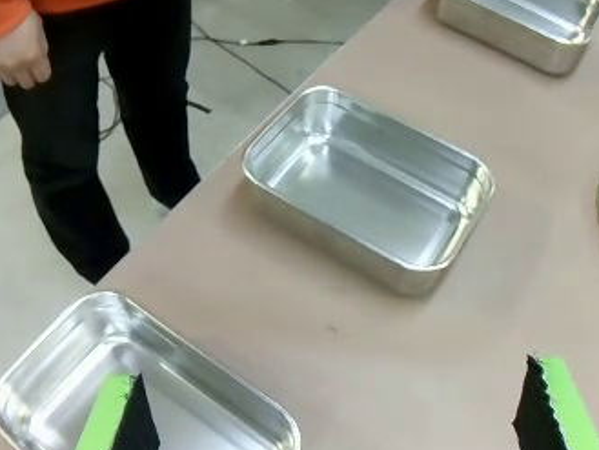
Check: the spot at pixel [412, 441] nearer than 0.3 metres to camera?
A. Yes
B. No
B. No
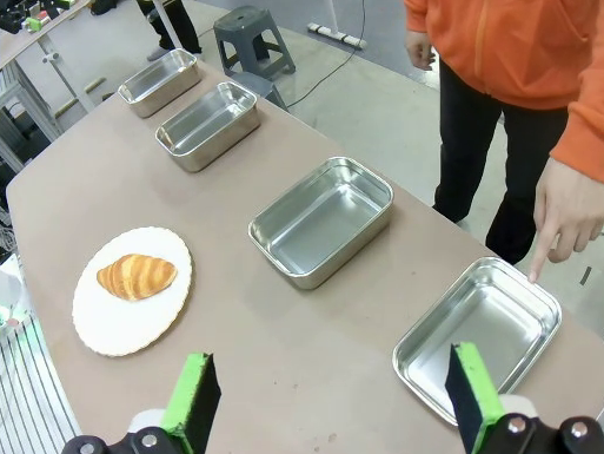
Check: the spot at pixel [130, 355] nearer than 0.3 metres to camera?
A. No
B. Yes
A. No
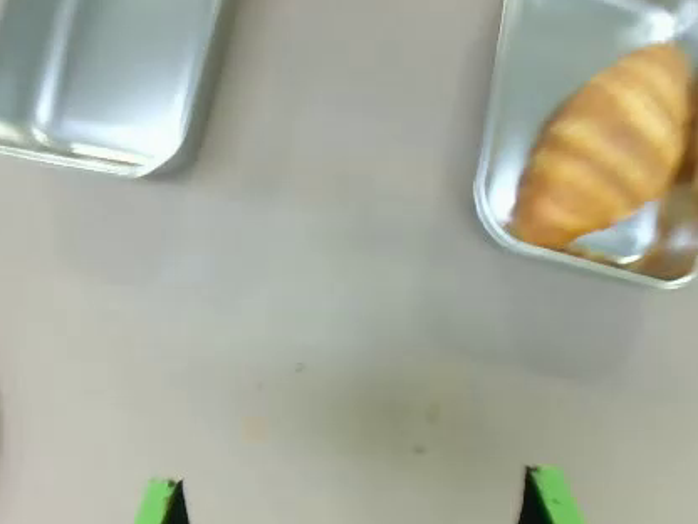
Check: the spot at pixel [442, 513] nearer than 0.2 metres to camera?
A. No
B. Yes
A. No
